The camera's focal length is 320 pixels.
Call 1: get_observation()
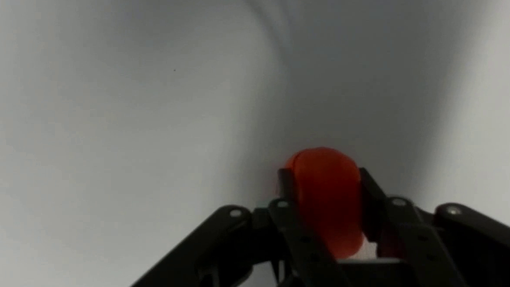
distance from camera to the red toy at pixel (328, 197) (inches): 5.9
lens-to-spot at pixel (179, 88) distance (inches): 7.6
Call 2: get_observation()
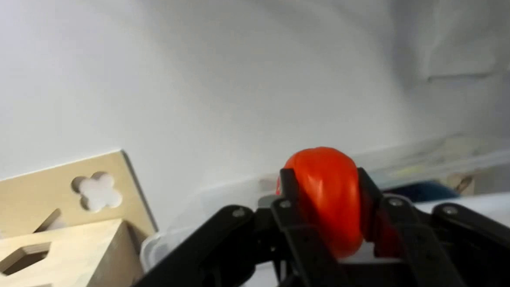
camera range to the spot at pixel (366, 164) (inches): 12.4
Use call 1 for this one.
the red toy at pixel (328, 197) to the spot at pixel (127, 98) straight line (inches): 5.1
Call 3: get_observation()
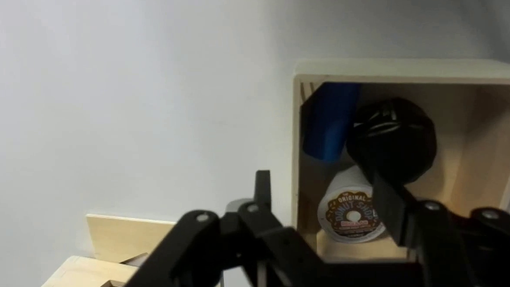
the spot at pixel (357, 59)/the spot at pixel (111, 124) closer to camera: spot at pixel (357, 59)
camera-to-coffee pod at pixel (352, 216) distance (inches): 8.7
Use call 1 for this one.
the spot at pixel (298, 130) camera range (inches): 7.6
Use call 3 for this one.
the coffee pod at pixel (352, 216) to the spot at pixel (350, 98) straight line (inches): 3.3
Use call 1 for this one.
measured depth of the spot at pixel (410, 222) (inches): 4.2
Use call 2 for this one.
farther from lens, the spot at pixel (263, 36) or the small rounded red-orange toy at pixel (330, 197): spot at pixel (263, 36)
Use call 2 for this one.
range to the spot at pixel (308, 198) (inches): 5.7
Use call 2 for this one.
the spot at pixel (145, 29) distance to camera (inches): 10.6
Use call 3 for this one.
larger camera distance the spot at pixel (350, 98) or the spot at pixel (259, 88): spot at pixel (259, 88)
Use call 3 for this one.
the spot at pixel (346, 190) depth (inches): 8.4
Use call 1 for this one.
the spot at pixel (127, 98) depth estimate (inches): 7.6
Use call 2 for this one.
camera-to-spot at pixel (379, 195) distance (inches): 5.2
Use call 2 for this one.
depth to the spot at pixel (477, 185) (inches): 12.9
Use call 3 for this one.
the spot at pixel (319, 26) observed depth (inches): 8.6
